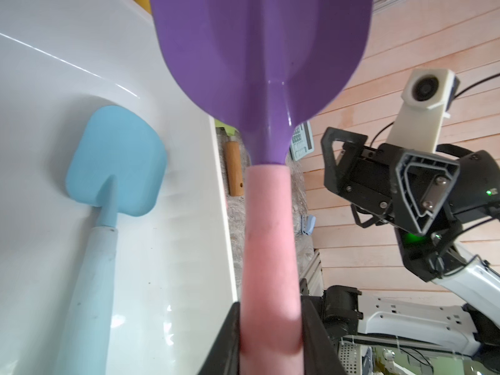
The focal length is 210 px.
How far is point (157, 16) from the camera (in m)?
0.07
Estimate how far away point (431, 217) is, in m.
0.18
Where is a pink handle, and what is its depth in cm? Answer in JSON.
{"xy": [270, 303], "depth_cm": 6.9}
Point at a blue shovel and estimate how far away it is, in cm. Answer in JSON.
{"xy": [118, 164], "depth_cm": 17.6}
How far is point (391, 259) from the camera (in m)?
0.70
